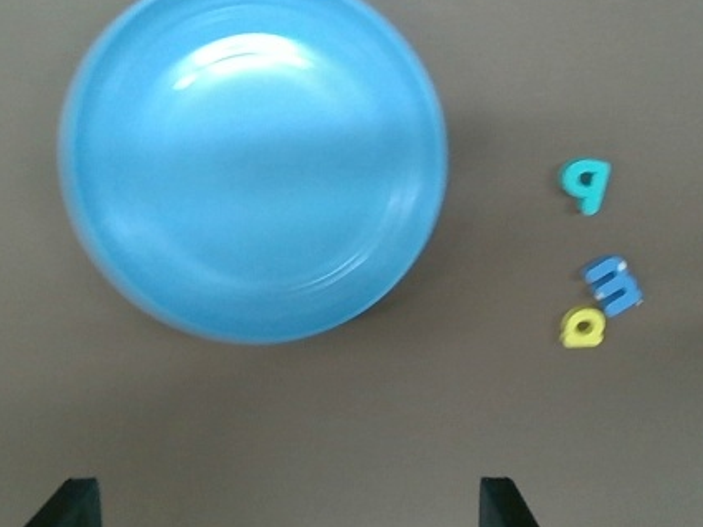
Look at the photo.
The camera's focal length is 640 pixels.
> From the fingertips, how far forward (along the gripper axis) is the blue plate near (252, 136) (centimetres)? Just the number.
19.2
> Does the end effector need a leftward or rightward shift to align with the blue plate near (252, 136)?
left
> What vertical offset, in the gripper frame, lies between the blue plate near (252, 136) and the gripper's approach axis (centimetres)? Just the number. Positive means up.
10.7
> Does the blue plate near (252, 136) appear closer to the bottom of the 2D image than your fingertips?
no
